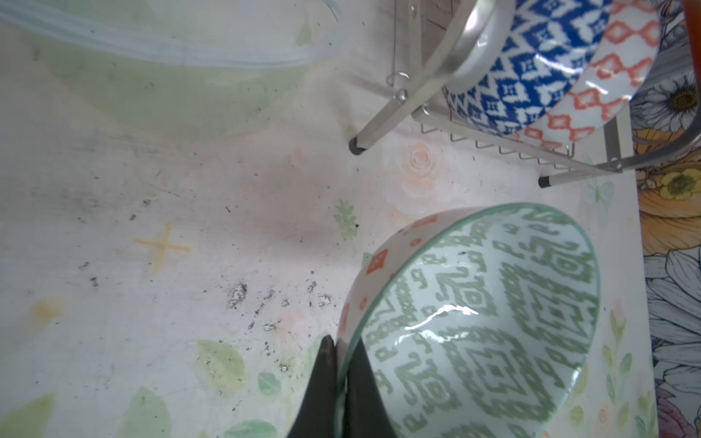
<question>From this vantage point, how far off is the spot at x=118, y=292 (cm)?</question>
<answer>15.7 cm</answer>
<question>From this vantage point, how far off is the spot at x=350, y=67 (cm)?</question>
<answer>24.7 cm</answer>
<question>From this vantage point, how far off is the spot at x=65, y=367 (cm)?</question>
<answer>14.5 cm</answer>
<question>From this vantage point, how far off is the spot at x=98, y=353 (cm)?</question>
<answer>15.1 cm</answer>
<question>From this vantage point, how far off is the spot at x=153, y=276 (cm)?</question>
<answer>16.6 cm</answer>
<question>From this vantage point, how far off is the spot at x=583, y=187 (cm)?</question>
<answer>41.7 cm</answer>
